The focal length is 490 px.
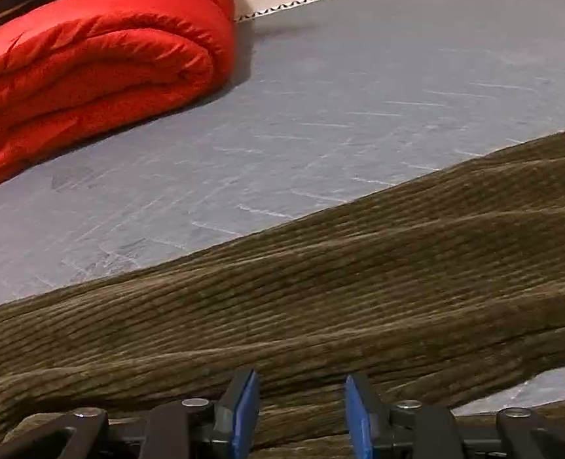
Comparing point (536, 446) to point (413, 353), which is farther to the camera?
point (413, 353)

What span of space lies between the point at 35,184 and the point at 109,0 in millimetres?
317

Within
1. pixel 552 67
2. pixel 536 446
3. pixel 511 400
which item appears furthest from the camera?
pixel 552 67

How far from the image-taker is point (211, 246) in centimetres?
37.5

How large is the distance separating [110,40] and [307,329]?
22.29 inches

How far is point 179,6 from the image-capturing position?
0.688 meters

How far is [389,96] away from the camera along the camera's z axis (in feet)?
1.785

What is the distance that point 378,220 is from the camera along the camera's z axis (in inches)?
13.05

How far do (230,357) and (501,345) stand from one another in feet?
0.457

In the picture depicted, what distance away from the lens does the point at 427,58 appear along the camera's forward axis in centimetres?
60.9

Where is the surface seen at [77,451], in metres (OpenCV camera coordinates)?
(-0.036, 0.037, 0.072)

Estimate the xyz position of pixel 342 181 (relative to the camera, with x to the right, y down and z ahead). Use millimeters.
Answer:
(53, -42, 428)

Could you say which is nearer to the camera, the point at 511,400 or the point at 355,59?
the point at 511,400

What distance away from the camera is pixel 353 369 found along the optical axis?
232mm

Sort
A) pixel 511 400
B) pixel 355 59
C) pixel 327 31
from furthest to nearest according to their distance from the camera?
pixel 327 31 → pixel 355 59 → pixel 511 400

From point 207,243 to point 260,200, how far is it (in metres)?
0.066

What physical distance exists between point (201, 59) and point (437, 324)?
590 mm

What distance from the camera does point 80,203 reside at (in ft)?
1.942

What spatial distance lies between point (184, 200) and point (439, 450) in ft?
1.468

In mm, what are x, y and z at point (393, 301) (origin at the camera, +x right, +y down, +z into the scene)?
(65, 42, 278)

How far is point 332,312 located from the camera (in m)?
0.285

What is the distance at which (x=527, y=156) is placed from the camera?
1.098 feet
